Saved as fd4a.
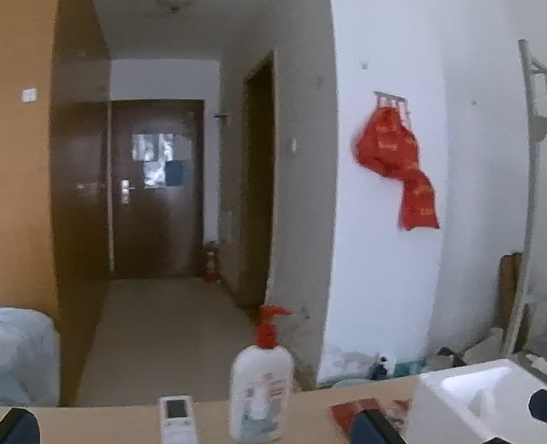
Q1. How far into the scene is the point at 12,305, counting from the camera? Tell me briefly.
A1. Close to 1.33 meters.

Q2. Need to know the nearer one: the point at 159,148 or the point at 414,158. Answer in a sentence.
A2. The point at 414,158 is in front.

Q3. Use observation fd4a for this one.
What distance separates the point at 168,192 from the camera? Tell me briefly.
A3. Close to 3.89 meters.

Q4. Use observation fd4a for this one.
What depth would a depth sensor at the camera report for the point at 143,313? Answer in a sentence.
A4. It's 2.82 meters away.

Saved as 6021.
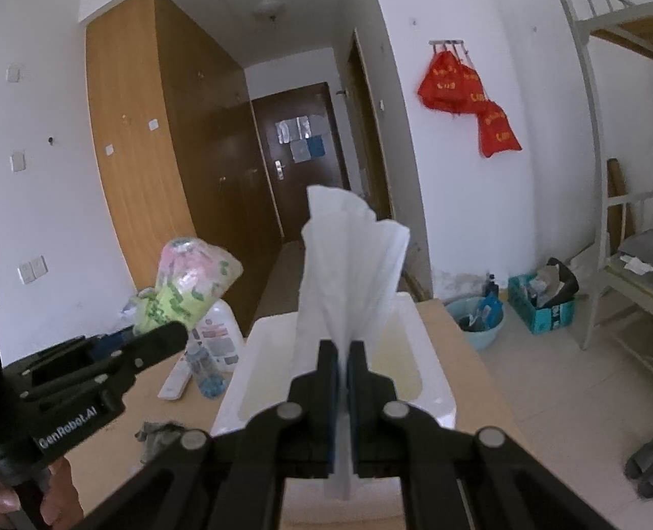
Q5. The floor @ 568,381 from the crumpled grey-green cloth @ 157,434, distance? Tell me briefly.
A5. Close to 1.48 meters.

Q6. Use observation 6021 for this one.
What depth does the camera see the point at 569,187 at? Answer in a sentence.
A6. It's about 1.46 meters away.

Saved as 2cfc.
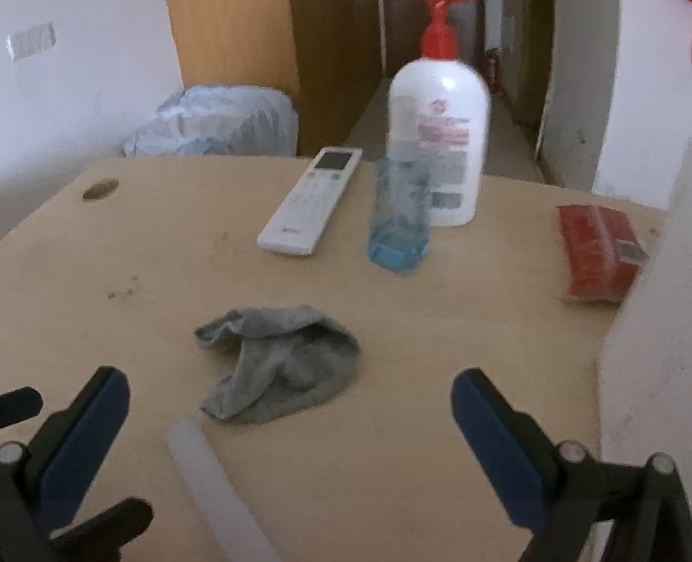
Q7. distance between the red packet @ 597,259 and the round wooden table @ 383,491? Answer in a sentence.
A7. My estimate is 0.22 meters.

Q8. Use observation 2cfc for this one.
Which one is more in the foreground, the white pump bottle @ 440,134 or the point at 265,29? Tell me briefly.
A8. Closer: the white pump bottle @ 440,134

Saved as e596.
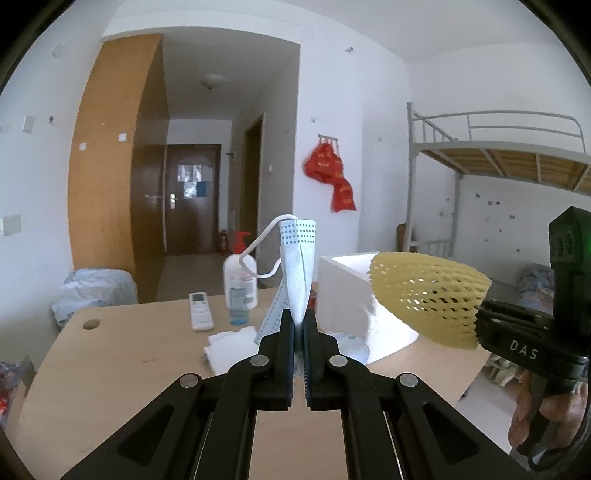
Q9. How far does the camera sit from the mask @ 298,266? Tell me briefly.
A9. Depth: 0.11 meters.

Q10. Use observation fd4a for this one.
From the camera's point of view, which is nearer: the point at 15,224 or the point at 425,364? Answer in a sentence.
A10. The point at 15,224 is closer to the camera.

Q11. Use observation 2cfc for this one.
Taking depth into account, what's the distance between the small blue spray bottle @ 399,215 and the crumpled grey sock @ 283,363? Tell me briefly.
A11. Best guess: 0.13 meters.

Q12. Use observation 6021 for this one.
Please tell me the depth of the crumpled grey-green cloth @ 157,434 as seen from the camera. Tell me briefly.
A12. 0.35 meters from the camera.

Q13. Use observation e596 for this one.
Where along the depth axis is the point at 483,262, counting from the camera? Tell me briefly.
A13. Around 1.69 meters.

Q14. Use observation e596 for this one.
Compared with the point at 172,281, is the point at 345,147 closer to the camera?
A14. Yes

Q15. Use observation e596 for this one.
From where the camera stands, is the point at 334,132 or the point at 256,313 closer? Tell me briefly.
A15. The point at 256,313.

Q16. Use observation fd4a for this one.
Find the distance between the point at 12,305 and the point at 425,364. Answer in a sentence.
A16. My estimate is 2.17 meters.

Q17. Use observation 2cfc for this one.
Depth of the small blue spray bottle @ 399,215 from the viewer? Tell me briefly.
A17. Approximately 0.27 meters.

